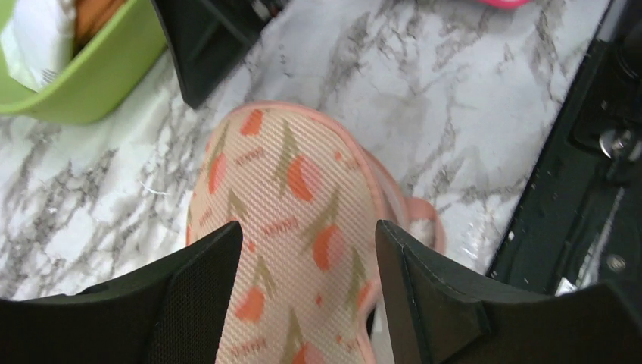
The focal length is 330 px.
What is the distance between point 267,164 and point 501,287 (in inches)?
6.66

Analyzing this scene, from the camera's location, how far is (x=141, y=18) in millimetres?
314

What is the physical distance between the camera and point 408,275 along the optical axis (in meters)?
0.095

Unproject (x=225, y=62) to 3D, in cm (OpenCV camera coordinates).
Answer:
(-6.4, -8.0, 21.2)

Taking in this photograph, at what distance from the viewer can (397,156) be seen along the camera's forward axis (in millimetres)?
302

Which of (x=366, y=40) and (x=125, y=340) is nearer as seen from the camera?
(x=125, y=340)

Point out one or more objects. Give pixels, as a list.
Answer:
- mesh lobe (291, 205)

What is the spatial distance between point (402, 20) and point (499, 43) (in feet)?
0.321

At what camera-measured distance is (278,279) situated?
21.5cm

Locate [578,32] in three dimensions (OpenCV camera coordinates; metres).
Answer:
(0.241, -0.145, 0.307)

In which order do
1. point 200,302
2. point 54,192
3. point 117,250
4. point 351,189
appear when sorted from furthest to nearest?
1. point 54,192
2. point 117,250
3. point 351,189
4. point 200,302

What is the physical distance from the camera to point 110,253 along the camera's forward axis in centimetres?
31.9

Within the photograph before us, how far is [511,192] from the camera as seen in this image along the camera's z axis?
0.278 metres

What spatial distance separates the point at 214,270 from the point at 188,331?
0.079ft

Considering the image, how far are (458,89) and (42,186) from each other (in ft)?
1.458

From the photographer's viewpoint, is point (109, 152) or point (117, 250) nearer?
point (117, 250)

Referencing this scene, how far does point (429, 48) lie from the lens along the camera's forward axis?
326 mm

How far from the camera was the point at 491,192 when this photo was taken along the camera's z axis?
28.1 centimetres
